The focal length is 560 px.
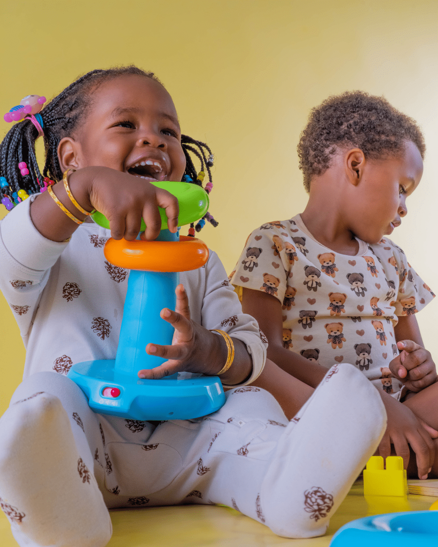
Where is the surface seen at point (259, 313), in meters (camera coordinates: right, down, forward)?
(0.06, 0.06, 0.87)

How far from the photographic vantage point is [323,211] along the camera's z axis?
39.9 inches

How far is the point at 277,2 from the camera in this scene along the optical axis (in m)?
1.71

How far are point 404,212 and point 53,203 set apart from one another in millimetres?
717

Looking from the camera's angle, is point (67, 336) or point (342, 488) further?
point (67, 336)

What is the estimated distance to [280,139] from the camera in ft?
5.55

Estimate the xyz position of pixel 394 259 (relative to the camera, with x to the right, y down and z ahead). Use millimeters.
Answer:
(337, -27, 1066)

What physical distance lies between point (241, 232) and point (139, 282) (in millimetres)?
1036

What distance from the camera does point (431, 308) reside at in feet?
6.25

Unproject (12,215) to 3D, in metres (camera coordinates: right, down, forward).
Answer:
(-0.20, -0.06, 0.55)

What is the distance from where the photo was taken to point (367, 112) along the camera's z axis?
1049 millimetres

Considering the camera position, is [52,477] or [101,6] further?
[101,6]

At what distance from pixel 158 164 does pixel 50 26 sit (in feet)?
2.85

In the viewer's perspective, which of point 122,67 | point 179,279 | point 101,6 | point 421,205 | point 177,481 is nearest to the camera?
point 177,481

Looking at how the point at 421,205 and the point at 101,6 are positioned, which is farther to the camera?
the point at 421,205

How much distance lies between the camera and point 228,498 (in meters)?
0.50

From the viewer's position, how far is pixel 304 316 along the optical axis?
91 cm

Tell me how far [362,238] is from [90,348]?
0.60 metres

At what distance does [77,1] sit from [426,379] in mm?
1200

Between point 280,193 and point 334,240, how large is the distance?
0.70 metres

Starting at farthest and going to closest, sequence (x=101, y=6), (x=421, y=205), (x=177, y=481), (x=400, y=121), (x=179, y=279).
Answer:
(x=421, y=205), (x=101, y=6), (x=400, y=121), (x=179, y=279), (x=177, y=481)

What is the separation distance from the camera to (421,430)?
75 centimetres

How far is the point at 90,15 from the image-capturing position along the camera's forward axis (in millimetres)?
1397
